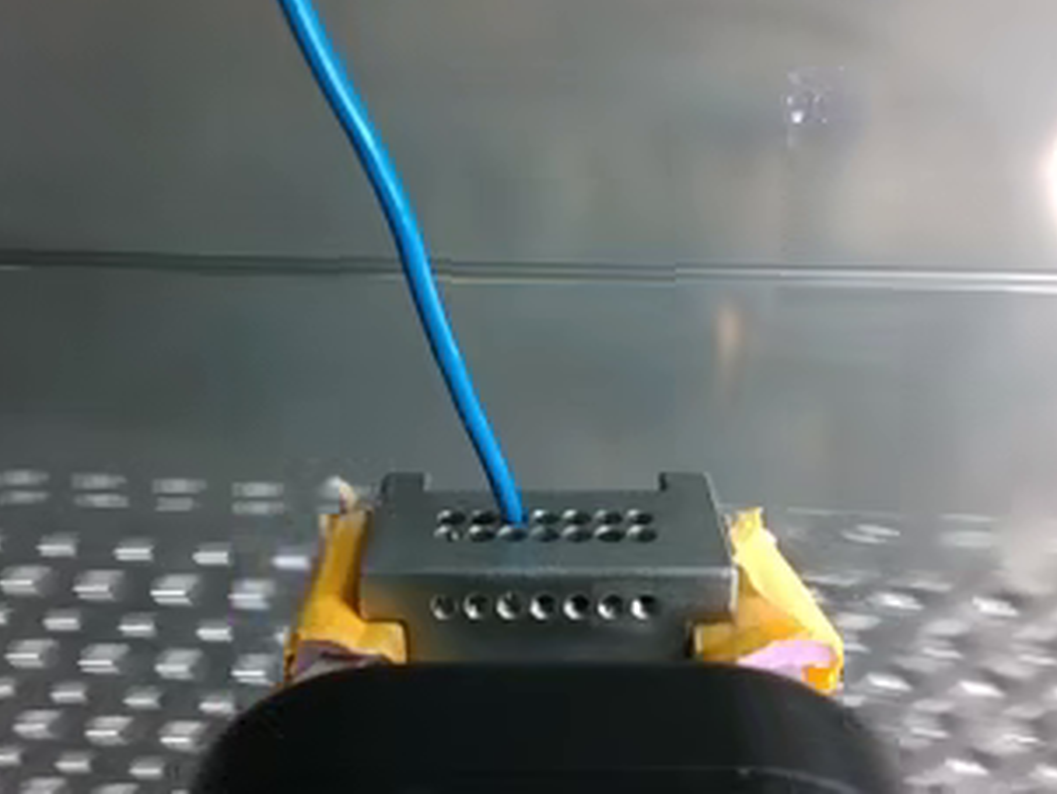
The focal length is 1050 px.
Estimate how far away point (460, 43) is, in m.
0.22
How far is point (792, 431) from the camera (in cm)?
22.8
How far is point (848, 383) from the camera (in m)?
0.22
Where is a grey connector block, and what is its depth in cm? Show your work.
Position in the image: (589, 582)
Edges: (365, 566), (733, 566)
Apparent size = 733 - 365 = 368 px
Physical size ≈ 4.0 cm
Distance = focal length * physical size / apparent size = 1050 * 4.0 / 368 = 11.4 cm
